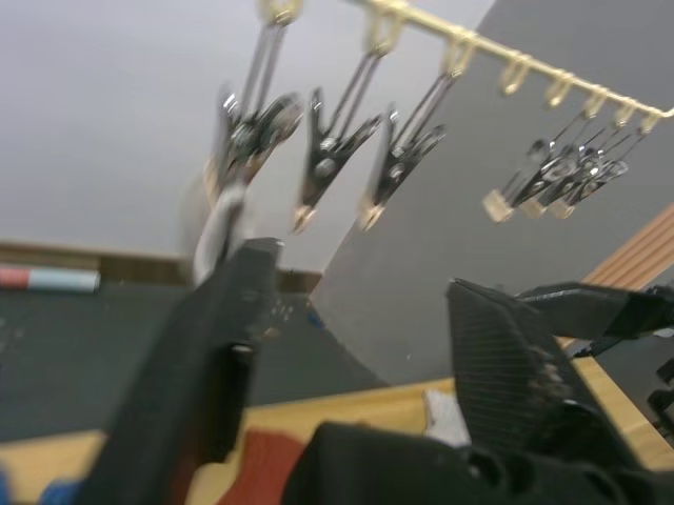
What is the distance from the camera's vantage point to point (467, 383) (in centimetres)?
8.0

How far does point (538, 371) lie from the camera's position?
65 mm

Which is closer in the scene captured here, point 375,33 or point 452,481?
point 452,481

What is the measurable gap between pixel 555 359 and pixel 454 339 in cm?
2.5

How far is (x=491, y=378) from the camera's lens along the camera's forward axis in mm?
75

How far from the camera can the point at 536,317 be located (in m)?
0.080

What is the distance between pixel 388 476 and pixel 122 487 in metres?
0.028

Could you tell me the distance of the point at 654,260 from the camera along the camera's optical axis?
46.1 centimetres

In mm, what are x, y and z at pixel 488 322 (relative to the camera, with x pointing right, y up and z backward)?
(30, -14, -82)

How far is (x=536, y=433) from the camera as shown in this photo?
2.42 inches

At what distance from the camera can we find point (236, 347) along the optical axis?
63mm

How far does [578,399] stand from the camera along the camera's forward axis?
60 mm

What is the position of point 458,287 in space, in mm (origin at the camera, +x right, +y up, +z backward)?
(29, -8, -97)

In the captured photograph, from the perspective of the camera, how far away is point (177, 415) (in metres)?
0.051

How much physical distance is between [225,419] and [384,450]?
3.0 cm

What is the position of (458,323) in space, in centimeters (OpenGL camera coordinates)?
(2.7, -1.6, -9.3)

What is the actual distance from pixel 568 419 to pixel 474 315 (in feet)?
0.100

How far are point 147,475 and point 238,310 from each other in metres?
0.028

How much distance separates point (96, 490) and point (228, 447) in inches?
0.92
